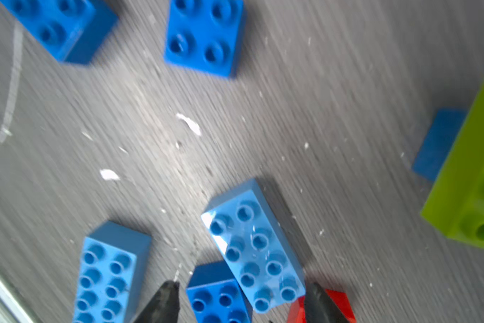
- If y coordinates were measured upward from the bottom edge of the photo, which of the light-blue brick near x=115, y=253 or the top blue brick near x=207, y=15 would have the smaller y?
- the light-blue brick
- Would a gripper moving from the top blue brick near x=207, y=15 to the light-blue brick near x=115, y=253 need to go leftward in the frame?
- yes
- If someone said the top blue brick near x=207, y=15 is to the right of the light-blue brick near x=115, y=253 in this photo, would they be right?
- yes
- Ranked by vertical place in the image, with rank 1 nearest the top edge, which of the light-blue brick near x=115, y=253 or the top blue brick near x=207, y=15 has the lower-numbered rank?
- the top blue brick
